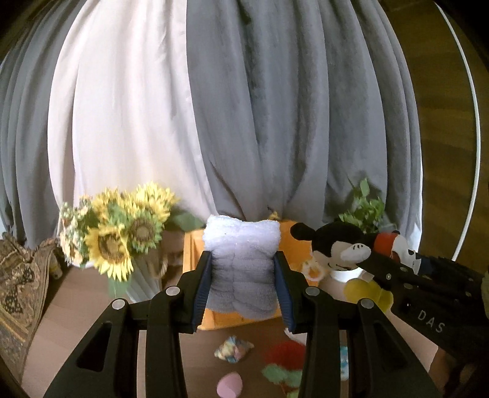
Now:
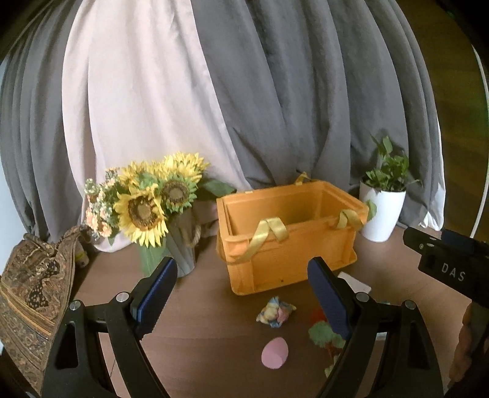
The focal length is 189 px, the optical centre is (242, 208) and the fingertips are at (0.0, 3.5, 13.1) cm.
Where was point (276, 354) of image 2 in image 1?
[231, 388]
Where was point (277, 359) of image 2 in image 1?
[231, 392]
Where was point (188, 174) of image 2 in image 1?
[157, 210]
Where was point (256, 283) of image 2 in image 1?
[217, 319]
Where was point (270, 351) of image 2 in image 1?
[226, 384]
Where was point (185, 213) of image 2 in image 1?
[150, 251]
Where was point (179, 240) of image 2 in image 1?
[146, 272]
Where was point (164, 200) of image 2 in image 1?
[131, 238]
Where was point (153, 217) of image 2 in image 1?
[120, 253]
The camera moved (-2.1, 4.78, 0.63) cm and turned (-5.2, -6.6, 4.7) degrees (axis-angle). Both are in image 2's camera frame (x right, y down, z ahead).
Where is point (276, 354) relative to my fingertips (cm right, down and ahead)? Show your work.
Match in image 1: (231, 388)
Lens distortion: too large to triangulate
Depth ≈ 19.6 cm
Right of the camera ≈ 4.6 cm
Down from the camera ≈ 19.8 cm
Offset = (right, down, depth) − fingertips = (4.6, 19.8, 19.6) − (0.0, 3.5, 13.1) = (4.6, 16.3, 6.5) cm
Would the fingertips close on that exact spot? no
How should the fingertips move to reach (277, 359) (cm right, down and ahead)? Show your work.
Match in image 1: (231, 392)
Lens distortion: too large to triangulate
Depth ≈ 19.2 cm
Right of the camera ≈ 4.6 cm
Down from the camera ≈ 20.4 cm
Offset = (right, down, depth) − fingertips = (4.6, 20.4, 19.2) − (0.0, 3.5, 13.1) = (4.6, 16.9, 6.1) cm
Would the fingertips close on that exact spot? no
